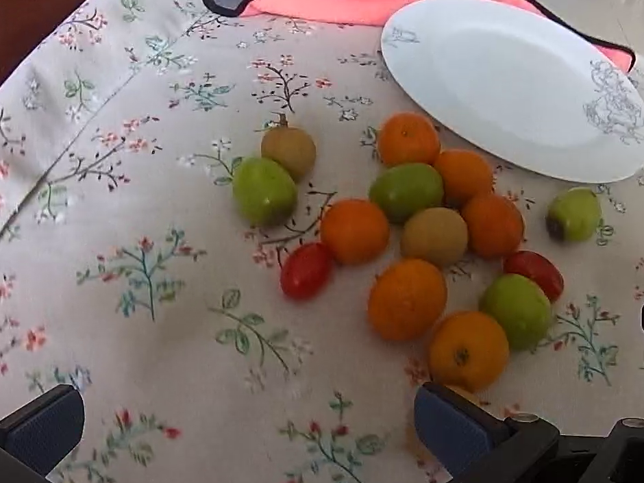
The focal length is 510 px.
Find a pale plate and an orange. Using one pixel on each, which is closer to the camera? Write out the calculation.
Pale plate: pixel (499, 75), depth ≈ 30.9 cm
Orange: pixel (407, 297), depth ≈ 18.7 cm
Depths: 18.7 < 30.9
Closer: orange
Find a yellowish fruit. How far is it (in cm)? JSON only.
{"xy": [434, 235], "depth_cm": 21.0}
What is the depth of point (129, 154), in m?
0.270
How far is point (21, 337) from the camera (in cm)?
20.9
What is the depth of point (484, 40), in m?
0.333
